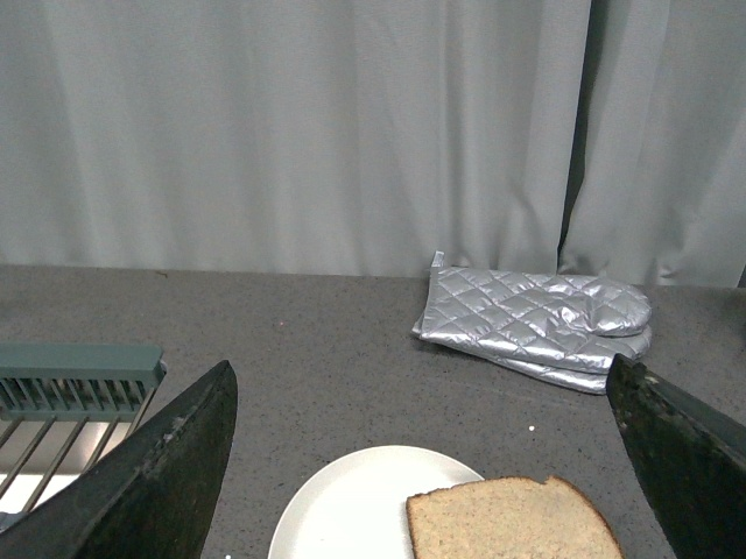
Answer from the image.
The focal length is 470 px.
Query: Sideways, where's the bread at [514, 522] compared to the fingertips (millimetres)?
Result: It comes to 90 millimeters to the right.
Query: From the fingertips, how far forward (along the gripper axis) is the bread at [514, 522] (millimetres)?
Result: It's 119 millimeters.
Query: What is the up/down distance the TCP must travel in the tool frame to align with the bread at [514, 522] (millimetres)?
Result: You need 239 millimeters down.
